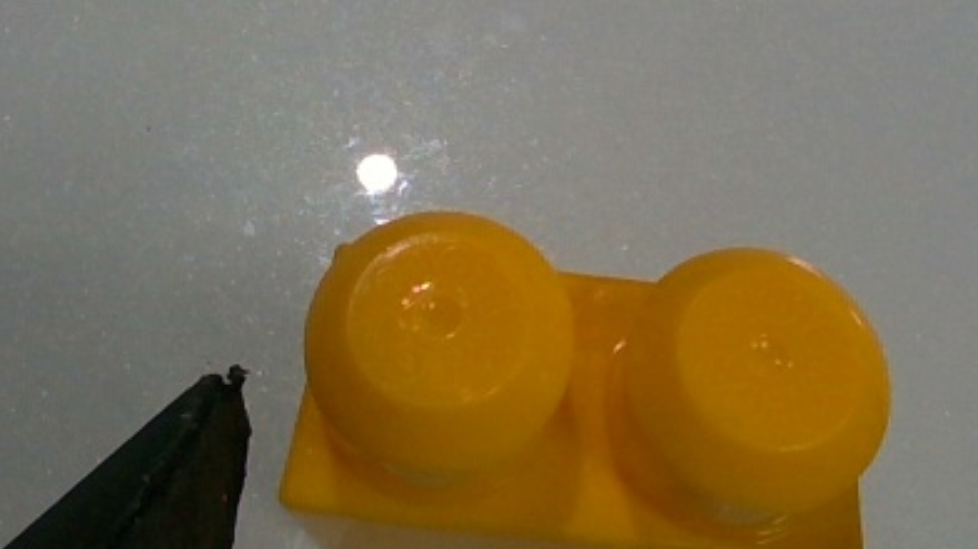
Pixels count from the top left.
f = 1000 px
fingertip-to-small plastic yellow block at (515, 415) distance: 0.5 in
